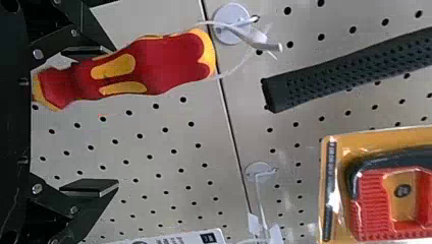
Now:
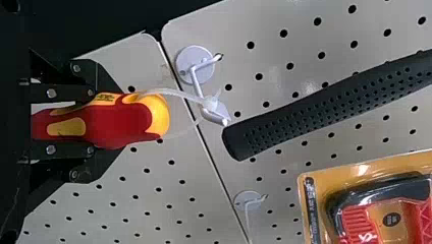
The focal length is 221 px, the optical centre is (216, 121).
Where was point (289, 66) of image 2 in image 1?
[320, 37]
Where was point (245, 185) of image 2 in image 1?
[257, 156]
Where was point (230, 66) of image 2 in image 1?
[265, 30]
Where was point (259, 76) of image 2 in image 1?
[290, 44]
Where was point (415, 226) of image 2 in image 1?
[424, 199]
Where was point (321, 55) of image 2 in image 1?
[352, 29]
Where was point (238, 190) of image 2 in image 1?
[251, 160]
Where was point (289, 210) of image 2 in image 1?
[295, 187]
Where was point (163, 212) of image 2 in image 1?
[174, 176]
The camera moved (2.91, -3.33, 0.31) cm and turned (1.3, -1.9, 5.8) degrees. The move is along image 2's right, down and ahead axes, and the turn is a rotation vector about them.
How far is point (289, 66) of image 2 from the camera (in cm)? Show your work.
Match in image 1: (320, 37)
Lens distortion: small
Corrected for the turn = (320, 37) rotated by (-1.3, 1.9, -5.8) degrees = (319, 31)
Parallax in y = 31 − 66 = -35 px
Pixels from centre = 31 − 121 = -90 px
Depth = (focal length × move down − pixels from centre × move ahead) / parallax = (221 × (-3.33) − (-90) × 0.31) / (-35) = (-735.93 − (-27.9)) / (-35) = -708.03 / (-35) = 20.2 cm
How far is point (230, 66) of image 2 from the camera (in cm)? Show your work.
Match in image 1: (265, 30)
Lens distortion: small
Corrected for the turn = (265, 30) rotated by (-1.3, 1.9, -5.8) degrees = (263, 30)
Parallax in y = 30 − 66 = -36 px
Pixels from centre = 30 − 121 = -91 px
Depth = (focal length × move down − pixels from centre × move ahead) / parallax = (221 × (-3.33) − (-91) × 0.31) / (-36) = (-735.93 − (-28.21)) / (-36) = -707.72 / (-36) = 19.7 cm
